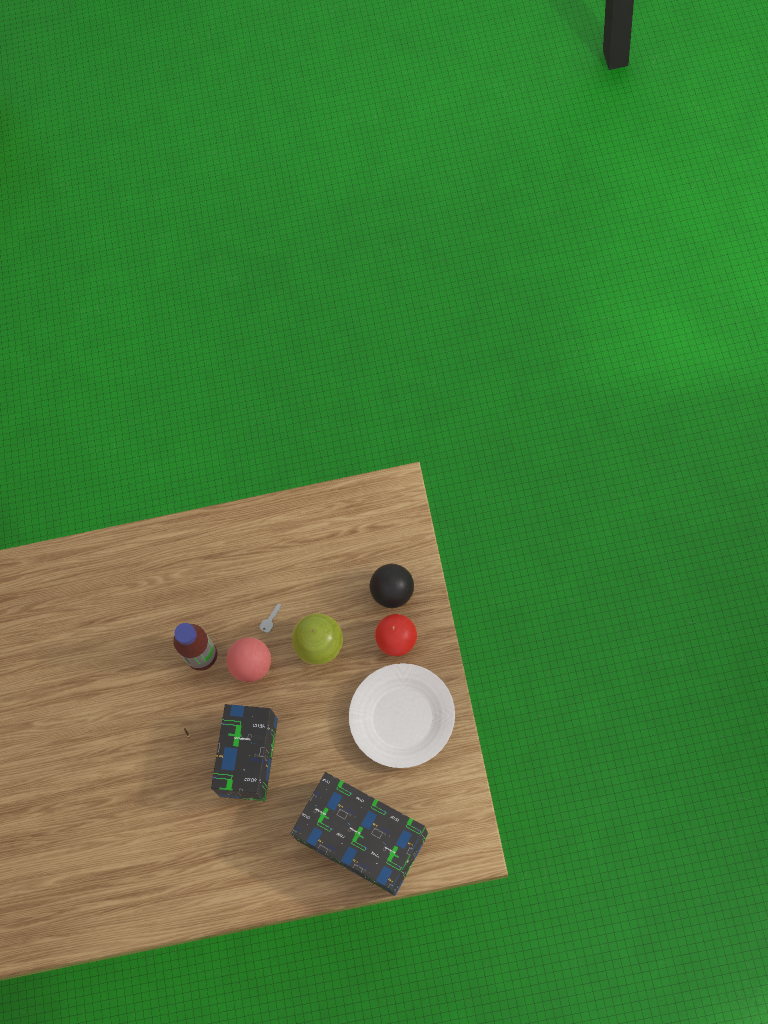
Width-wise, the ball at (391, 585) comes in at 0.2 ft.
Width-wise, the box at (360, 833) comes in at 0.3 ft.
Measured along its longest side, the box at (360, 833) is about 0.5 ft.
